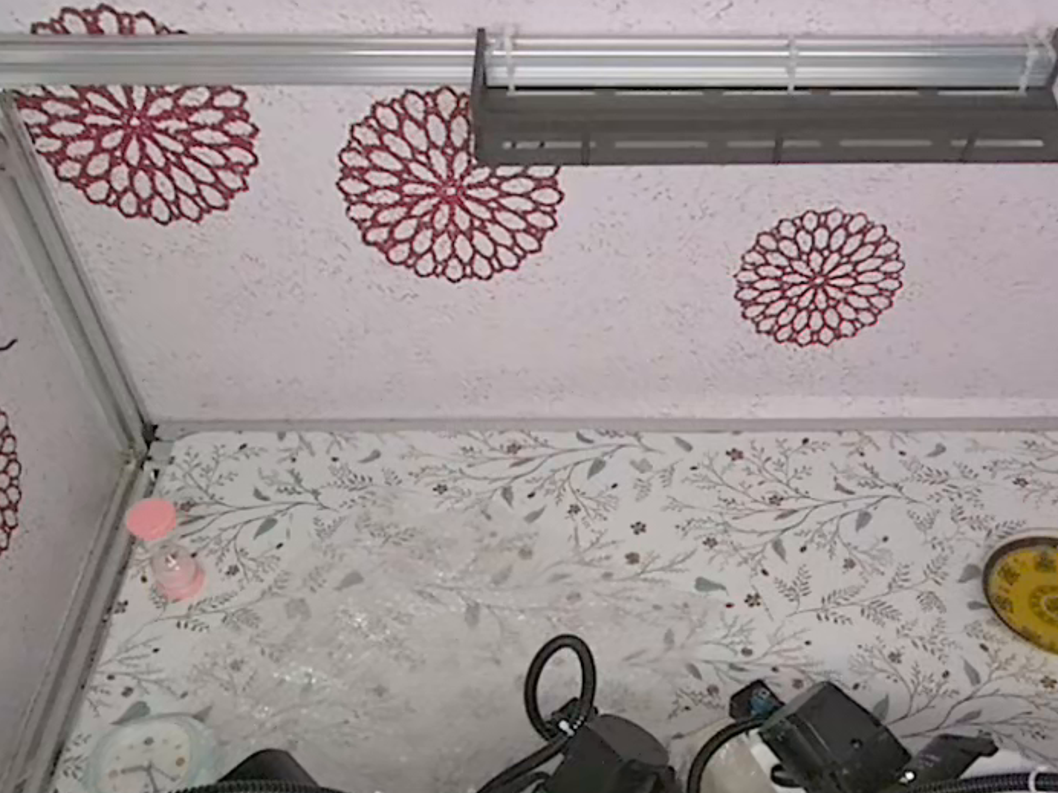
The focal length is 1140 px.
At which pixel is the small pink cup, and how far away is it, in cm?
(179, 576), 108.3 cm
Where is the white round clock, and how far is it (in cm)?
(132, 763), 95.0 cm
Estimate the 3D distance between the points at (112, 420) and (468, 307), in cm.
41.4
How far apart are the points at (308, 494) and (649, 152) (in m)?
0.517
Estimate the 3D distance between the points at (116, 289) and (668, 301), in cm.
55.4
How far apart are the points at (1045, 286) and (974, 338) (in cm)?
8.7
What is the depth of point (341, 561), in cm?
112.2
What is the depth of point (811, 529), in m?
1.157
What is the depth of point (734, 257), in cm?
113.2
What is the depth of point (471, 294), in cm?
115.6
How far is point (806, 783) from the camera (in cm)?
74.4
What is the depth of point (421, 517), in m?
1.162
